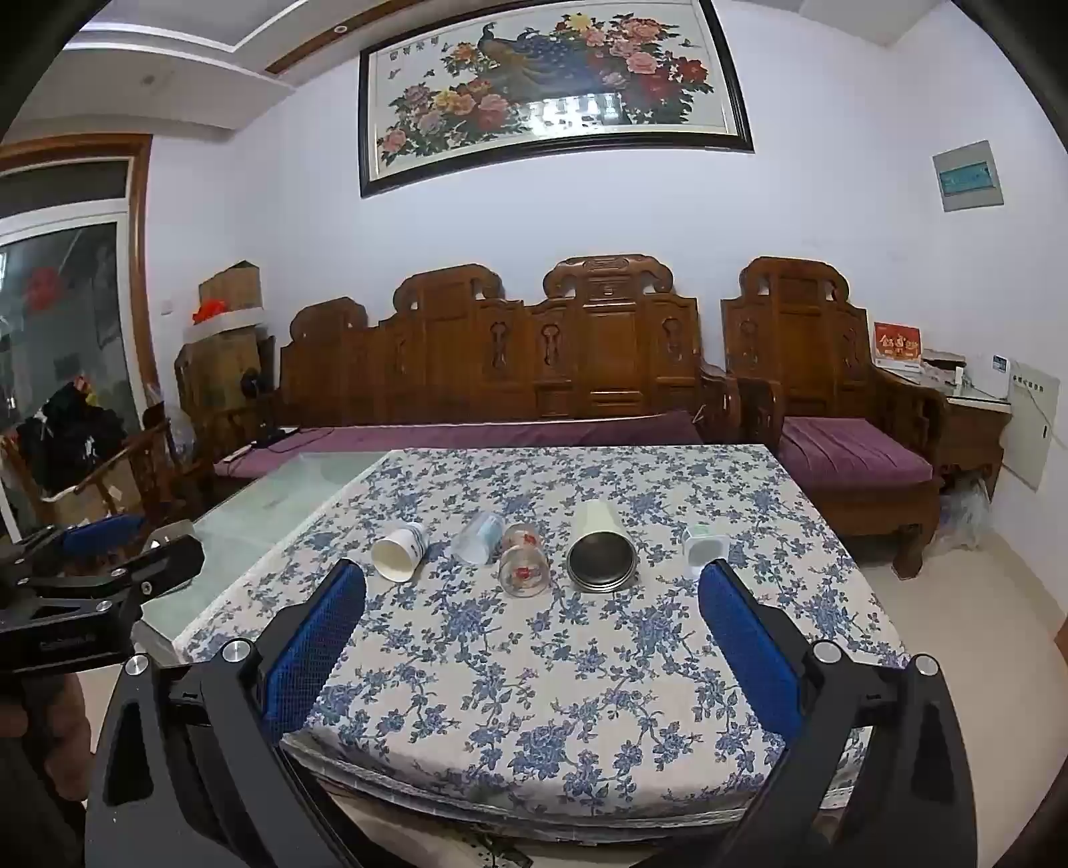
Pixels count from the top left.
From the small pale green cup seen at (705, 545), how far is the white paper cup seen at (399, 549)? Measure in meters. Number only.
0.418
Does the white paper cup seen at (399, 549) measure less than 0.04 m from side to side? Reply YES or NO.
NO
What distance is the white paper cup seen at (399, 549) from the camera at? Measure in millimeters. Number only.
548
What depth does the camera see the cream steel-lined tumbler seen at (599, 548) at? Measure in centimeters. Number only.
51.6
